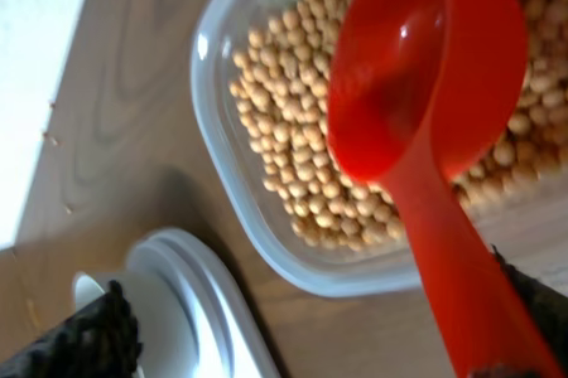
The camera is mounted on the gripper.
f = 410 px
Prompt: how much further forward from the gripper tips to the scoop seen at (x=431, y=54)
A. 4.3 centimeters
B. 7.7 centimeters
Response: A.

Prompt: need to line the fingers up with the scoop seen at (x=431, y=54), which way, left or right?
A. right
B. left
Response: A.

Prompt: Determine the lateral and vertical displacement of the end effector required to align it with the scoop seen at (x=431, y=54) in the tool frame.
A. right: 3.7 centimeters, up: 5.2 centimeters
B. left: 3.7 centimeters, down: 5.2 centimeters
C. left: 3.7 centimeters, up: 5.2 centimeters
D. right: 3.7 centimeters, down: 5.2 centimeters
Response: A.

